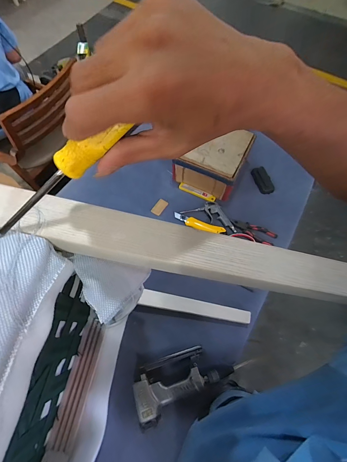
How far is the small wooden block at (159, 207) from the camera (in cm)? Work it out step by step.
Edge pixels: (165, 200), (153, 214)
Physical size across the view ≈ 6.3 cm
Size in pixels = √((165 - 153)² + (214 - 200)²) = 18 px
Focal length ≈ 250 px
Distance from the camera = focal length · physical size / size in pixels = 250 · 6.3 / 18 = 87.5 cm
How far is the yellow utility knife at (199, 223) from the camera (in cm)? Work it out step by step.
Edge pixels: (174, 215), (225, 233)
Physical size across the view ≈ 17.7 cm
Size in pixels = √((225 - 174)² + (233 - 215)²) = 54 px
Distance from the camera = focal length · physical size / size in pixels = 250 · 17.7 / 54 = 81.9 cm
